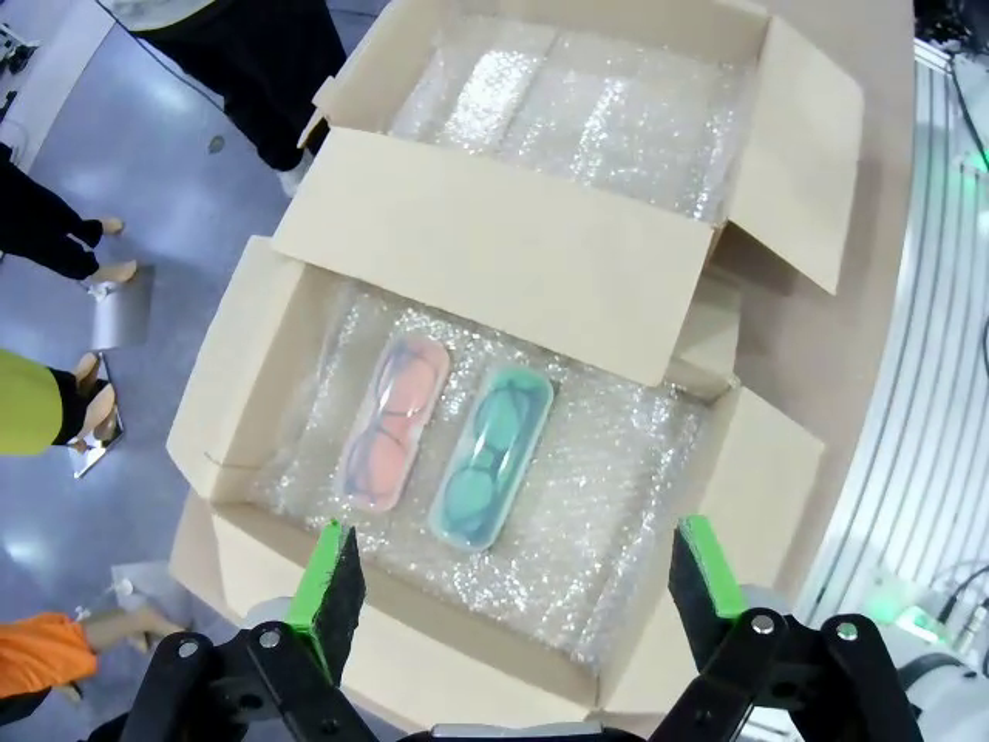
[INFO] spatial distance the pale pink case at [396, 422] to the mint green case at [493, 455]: 101 millimetres
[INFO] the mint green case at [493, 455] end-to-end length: 165 millimetres
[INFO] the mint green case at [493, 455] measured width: 65 millimetres
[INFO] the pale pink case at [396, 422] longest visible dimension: 169 millimetres
